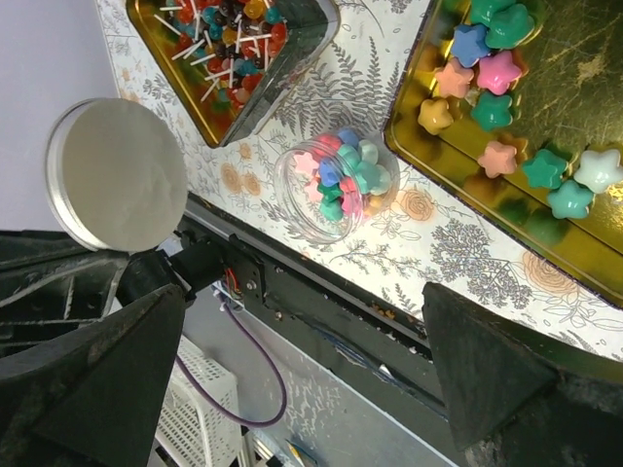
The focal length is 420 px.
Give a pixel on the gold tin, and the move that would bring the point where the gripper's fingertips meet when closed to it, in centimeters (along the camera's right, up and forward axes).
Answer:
(569, 255), offset (14.3, 0.8, 7.9)

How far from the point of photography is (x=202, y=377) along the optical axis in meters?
0.762

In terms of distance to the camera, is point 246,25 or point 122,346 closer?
point 122,346

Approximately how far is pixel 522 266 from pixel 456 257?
0.165 ft

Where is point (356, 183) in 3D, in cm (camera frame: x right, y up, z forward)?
(3.4, 3.8, 32.0)

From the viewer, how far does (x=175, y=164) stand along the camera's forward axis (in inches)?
9.85

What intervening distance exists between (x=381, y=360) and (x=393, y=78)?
0.294 meters

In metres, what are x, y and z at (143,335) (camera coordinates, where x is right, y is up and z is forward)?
(-0.045, -0.027, 0.111)

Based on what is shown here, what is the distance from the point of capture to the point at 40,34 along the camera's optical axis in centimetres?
60.1

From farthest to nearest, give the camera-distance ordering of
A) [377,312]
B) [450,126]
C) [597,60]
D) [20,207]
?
[20,207] → [377,312] → [450,126] → [597,60]

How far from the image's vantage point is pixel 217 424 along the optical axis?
0.754 meters

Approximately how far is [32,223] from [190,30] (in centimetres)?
48.6

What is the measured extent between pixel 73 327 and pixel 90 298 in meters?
0.024

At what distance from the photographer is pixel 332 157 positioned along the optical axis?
329 millimetres

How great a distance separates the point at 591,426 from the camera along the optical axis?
61 millimetres

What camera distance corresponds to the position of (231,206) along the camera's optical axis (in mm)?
540

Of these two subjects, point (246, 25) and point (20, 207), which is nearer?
point (246, 25)

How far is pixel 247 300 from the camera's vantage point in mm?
610
